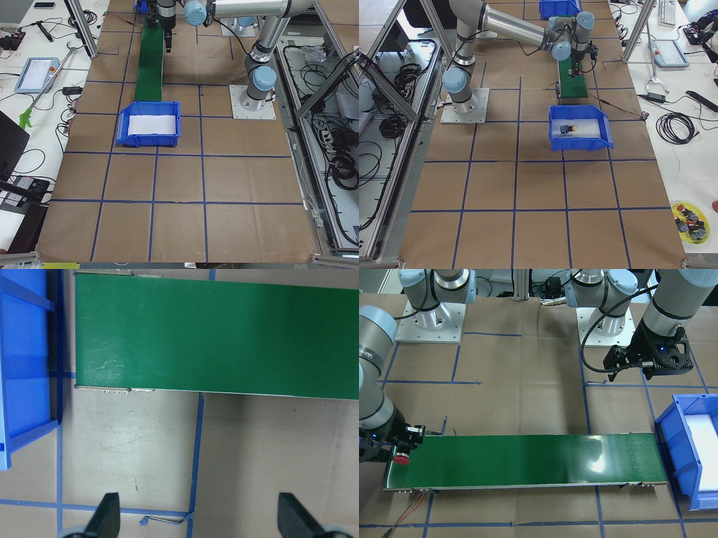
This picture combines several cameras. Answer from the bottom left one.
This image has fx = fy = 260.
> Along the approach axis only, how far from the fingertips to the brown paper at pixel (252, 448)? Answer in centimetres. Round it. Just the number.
29
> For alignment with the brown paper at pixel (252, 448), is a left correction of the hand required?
No
